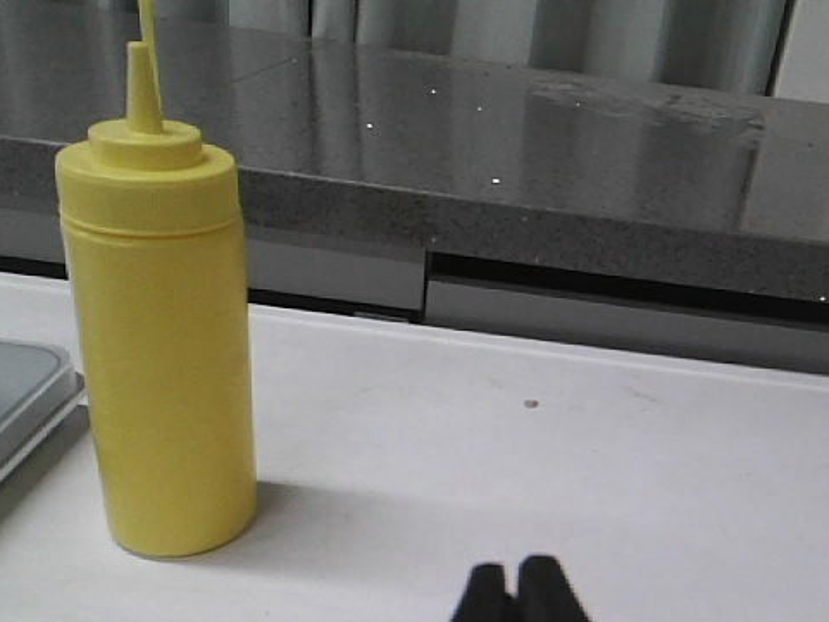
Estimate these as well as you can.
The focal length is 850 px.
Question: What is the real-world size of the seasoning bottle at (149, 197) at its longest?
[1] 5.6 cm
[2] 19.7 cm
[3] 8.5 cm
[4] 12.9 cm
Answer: 2

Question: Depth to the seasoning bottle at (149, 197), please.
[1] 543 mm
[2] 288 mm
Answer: 2

